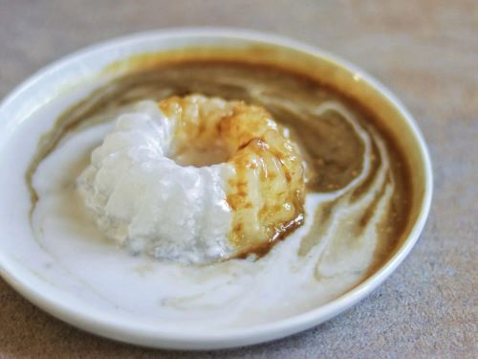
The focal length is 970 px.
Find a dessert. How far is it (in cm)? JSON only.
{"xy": [201, 192], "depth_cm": 35.2}
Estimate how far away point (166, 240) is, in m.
0.352
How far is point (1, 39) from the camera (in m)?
0.488
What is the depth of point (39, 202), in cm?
36.9
